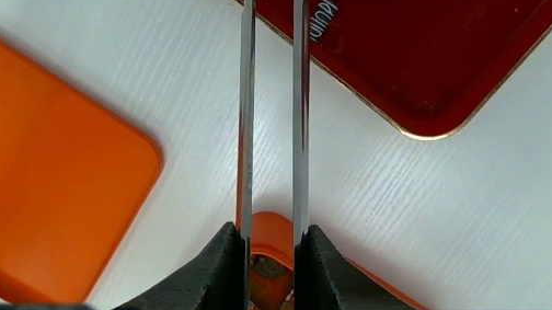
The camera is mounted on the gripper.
Does the red tray at (439, 14) have to be shifted right or left in the frame to come in line with the gripper? Format: JSON
Answer: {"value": "left"}
If the robot picked up the orange lid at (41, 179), which horizontal direction would it need to carry it to reach the red tray at (439, 14)? Format: JSON
Answer: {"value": "right"}
Which way does the orange lid have to go in the picture to reach the red tray at (439, 14)? Up or down? Format: JSON
Answer: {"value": "up"}
